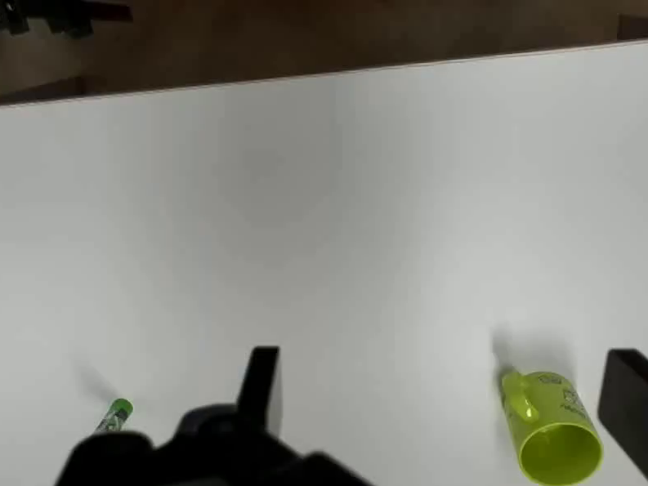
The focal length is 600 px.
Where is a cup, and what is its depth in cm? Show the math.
Position in the image: (548, 421)
Edge pixels: (538, 371), (568, 484)
Span in pixels = √((568 − 538)² + (484 − 371)²) = 117 px
Actual span ≈ 12.2 cm
Depth = focal length × actual span / span in pixels = 600 × 12.2 / 117 = 62.6 cm
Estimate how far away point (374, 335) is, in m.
0.682
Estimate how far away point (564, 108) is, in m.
0.558
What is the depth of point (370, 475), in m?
0.773
